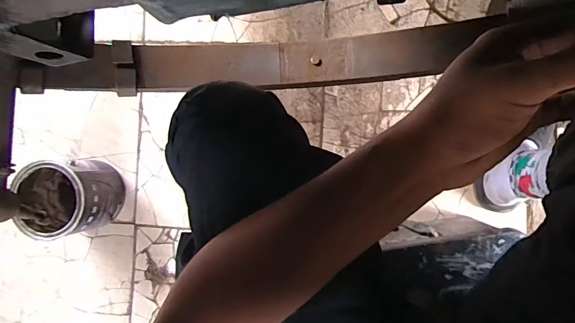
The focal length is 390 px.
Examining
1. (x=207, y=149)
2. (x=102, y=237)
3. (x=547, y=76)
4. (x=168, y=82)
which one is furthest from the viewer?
(x=102, y=237)

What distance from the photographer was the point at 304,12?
83.4 cm

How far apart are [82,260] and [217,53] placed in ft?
1.851

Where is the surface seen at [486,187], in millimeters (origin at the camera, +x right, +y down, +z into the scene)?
(366, 48, 728)

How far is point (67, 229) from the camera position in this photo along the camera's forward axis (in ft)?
2.247

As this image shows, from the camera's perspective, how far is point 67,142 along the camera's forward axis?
0.953m

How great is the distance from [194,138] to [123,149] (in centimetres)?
62.6

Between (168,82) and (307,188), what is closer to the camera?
(307,188)

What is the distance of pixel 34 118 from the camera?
0.810m

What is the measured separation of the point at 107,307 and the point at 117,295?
0.100 ft

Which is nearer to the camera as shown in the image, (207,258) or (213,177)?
(207,258)

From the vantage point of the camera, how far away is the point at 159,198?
2.813 feet

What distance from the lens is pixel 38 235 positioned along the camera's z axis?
704mm

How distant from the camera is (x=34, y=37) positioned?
30.9 cm

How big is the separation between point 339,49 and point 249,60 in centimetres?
13.1

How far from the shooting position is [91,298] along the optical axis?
2.722 ft

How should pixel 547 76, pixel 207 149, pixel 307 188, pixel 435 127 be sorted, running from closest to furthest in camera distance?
pixel 547 76
pixel 435 127
pixel 307 188
pixel 207 149

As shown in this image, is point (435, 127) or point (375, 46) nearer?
point (435, 127)

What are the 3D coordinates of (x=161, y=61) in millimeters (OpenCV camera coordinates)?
(-174, -138, 543)

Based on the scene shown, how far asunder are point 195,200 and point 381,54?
13.77 inches

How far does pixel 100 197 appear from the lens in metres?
0.750

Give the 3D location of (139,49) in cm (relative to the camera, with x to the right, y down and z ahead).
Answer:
(-19.8, -15.0, 52.2)

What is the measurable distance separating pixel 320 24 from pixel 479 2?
317mm
